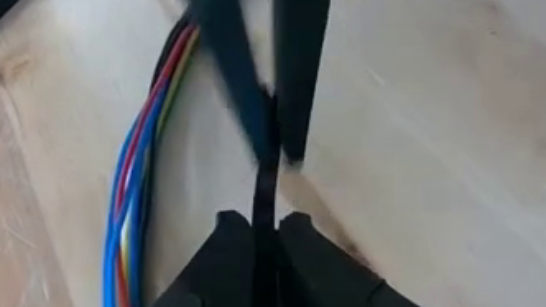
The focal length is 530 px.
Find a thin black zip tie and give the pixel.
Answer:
(263, 181)

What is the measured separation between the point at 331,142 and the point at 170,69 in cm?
7.3

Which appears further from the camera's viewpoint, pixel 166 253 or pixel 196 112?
pixel 196 112

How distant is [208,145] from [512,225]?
10.0cm

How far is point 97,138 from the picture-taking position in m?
0.207

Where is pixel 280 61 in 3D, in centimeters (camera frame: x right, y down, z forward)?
(0.1, -2.1, 12.0)

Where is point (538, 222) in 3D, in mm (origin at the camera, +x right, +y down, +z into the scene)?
(72, 19, 153)

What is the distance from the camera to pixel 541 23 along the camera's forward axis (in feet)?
0.614

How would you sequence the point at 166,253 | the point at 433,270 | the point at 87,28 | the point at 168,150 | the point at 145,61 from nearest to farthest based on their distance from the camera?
1. the point at 433,270
2. the point at 166,253
3. the point at 168,150
4. the point at 145,61
5. the point at 87,28

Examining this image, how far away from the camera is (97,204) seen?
0.191 meters

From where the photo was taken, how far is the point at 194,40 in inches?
8.60

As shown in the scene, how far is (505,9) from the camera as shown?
0.194 metres

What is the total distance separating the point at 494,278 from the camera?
0.485 feet

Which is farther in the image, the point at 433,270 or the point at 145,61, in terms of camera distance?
the point at 145,61

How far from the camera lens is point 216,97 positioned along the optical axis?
0.669 feet

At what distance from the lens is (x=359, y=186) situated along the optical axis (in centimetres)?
17.1

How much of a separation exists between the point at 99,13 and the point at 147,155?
0.096 meters

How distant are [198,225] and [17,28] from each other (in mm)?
161
